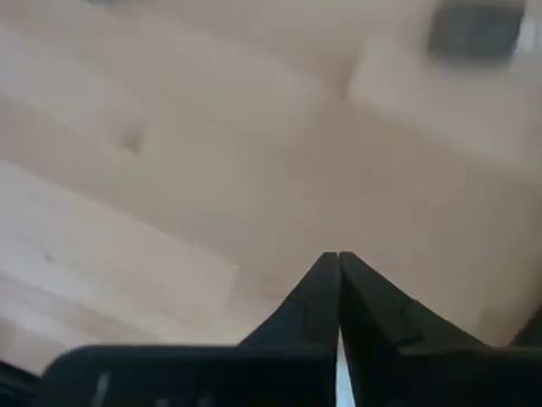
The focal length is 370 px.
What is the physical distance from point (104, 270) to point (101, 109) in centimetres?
12.6

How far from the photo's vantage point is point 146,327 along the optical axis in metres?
0.313

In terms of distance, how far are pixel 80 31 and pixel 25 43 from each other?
4.0 cm

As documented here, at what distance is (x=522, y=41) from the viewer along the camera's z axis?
0.643 feet

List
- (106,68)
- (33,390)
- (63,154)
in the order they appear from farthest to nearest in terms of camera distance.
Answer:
(33,390) > (63,154) > (106,68)

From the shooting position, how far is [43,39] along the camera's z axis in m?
0.248

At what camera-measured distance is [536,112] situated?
0.206 meters

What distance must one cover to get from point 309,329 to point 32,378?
0.396 meters

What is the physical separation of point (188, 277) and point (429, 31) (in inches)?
9.27

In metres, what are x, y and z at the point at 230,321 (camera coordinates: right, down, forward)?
(-0.031, 0.094, 0.296)

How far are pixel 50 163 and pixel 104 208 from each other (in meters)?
0.049

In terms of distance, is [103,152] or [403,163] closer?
[403,163]

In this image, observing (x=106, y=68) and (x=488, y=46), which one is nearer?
(x=488, y=46)

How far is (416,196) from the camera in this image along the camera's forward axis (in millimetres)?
236

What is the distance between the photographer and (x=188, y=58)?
235 millimetres

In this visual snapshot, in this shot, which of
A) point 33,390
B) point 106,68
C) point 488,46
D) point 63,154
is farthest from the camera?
point 33,390

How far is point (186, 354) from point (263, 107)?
215 millimetres

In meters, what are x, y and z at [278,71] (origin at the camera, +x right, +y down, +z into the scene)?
(0.005, -0.081, 0.227)

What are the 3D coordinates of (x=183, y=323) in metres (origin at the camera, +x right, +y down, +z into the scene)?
(-0.070, 0.098, 0.305)

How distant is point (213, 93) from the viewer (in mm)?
239

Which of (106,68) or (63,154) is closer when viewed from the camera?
(106,68)

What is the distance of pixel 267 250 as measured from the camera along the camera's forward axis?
10.58 inches

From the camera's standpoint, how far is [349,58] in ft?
0.711
